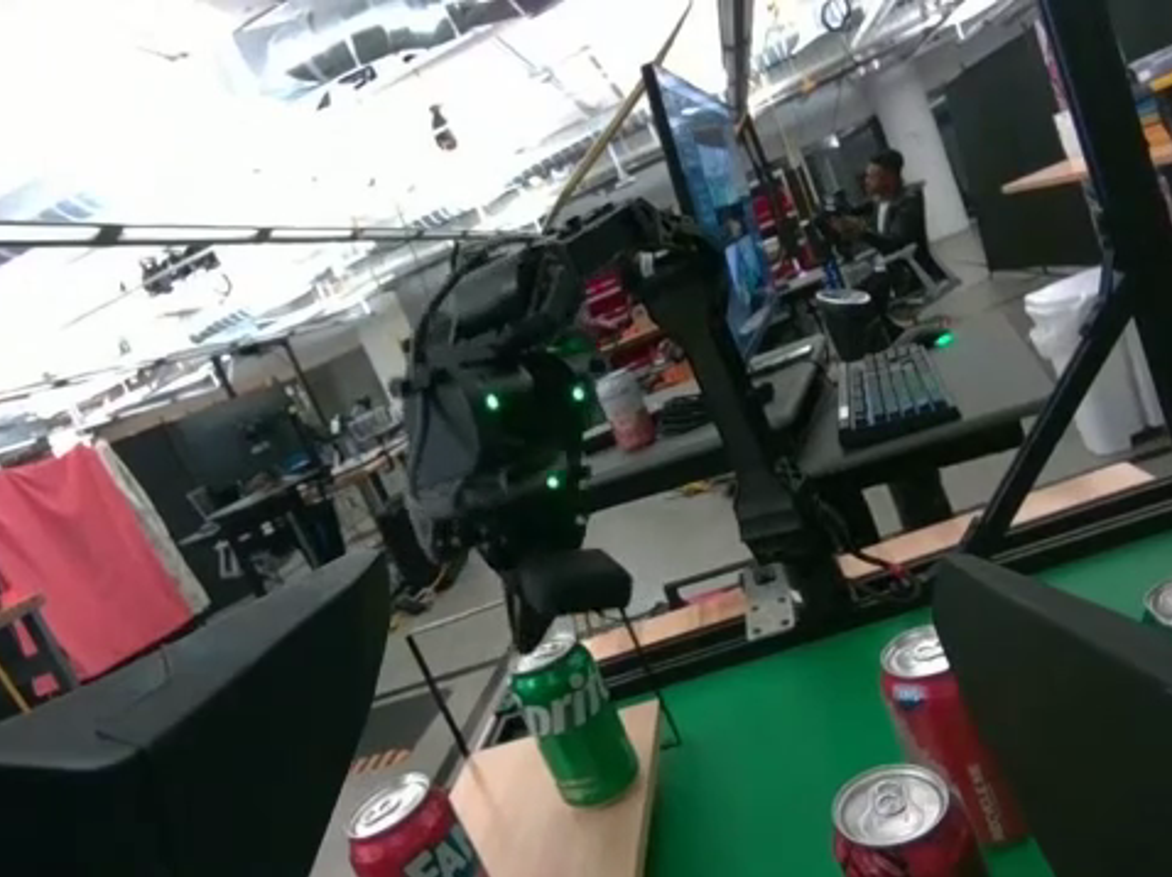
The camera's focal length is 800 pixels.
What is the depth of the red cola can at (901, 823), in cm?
34.9
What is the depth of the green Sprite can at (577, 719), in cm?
59.8
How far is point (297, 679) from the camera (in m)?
0.08
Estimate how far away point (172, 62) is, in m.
3.70
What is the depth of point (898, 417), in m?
1.06
